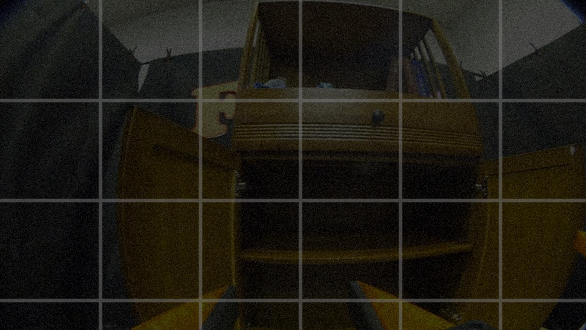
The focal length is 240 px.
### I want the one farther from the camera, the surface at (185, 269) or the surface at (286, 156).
The surface at (286, 156)

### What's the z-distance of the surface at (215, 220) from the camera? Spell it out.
Three hundred forty-six millimetres

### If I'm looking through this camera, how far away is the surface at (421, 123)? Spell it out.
Four hundred thirty-two millimetres

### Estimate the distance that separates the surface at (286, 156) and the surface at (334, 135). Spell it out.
One hundred five millimetres

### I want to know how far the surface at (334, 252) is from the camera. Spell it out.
Four hundred fifty millimetres

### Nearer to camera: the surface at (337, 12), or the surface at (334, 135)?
The surface at (334, 135)

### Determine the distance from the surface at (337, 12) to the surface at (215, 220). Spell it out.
Seven hundred forty-three millimetres

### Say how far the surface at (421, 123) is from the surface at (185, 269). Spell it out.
Five hundred nine millimetres

